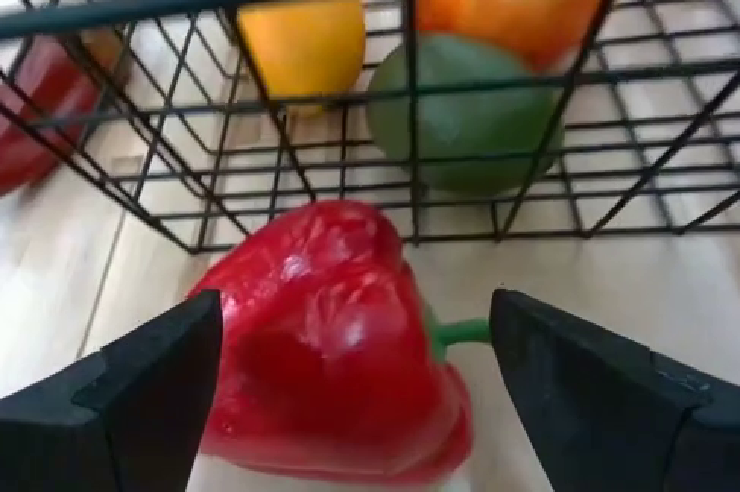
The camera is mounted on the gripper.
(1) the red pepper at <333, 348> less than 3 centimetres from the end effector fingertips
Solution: yes
